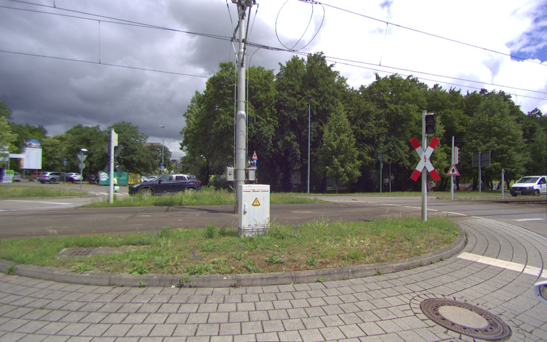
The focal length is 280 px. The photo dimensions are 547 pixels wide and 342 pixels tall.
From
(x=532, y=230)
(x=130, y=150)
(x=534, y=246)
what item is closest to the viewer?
(x=534, y=246)

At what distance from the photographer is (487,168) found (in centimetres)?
3142

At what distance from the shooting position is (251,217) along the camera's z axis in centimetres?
569

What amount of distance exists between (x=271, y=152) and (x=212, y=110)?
26.1 feet

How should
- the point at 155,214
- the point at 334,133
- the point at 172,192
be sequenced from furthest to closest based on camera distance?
the point at 334,133
the point at 172,192
the point at 155,214

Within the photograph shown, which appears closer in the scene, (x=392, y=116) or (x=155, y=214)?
(x=155, y=214)

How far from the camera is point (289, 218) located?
29.1 ft

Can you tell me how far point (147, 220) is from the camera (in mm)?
8199

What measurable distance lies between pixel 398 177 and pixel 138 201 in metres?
37.3

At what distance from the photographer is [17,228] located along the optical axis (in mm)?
6727

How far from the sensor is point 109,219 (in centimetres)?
830

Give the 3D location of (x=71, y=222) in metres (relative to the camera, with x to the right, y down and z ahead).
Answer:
(-5.63, 1.32, 7.73)

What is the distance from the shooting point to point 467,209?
1188 cm

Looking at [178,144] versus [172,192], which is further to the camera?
[178,144]

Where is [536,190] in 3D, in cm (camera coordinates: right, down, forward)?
(2319, 150, 2491)

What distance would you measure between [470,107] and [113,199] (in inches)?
1730

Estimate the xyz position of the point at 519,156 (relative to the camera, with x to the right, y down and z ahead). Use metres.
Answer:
(27.97, -1.86, 32.14)

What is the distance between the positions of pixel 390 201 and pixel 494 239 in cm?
939

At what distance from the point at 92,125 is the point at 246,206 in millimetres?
46416

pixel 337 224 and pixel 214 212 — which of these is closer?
pixel 337 224

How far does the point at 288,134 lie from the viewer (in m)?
31.9

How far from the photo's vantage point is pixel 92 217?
8.31 meters

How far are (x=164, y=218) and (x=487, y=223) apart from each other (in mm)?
9738
